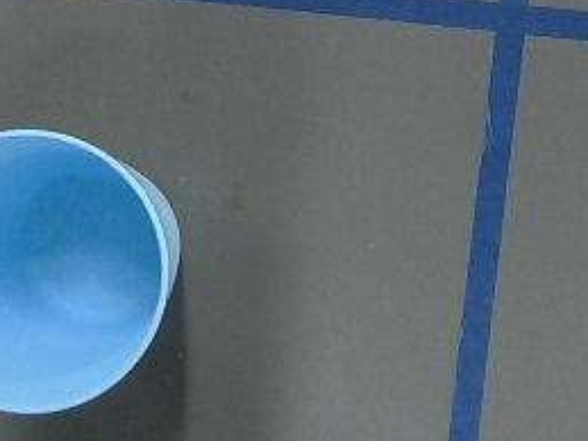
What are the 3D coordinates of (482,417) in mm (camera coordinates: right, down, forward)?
(65, 68, 370)

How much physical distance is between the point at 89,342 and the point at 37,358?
0.084 ft

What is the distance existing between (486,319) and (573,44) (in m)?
0.100

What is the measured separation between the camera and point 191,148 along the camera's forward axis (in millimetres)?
369

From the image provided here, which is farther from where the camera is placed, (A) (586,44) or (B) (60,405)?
(A) (586,44)

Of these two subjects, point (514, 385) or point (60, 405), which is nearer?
point (60, 405)

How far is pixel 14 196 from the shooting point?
0.350 metres

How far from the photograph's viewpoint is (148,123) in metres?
0.370

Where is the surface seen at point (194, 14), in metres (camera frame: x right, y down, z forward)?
(-0.035, -0.073, 0.366)

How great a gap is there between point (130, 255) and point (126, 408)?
0.054 m

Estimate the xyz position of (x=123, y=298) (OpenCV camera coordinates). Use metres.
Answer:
(-0.060, 0.027, 0.372)

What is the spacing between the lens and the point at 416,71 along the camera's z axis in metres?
0.363

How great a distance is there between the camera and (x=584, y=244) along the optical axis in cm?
36.4

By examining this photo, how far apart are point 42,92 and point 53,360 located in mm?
99

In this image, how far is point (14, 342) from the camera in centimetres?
33.5

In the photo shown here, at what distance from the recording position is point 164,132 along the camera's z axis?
1.212 ft

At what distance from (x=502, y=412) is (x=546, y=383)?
0.018 meters

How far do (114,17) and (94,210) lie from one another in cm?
6.9

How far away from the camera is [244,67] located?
1.201 feet

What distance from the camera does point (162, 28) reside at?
0.367m
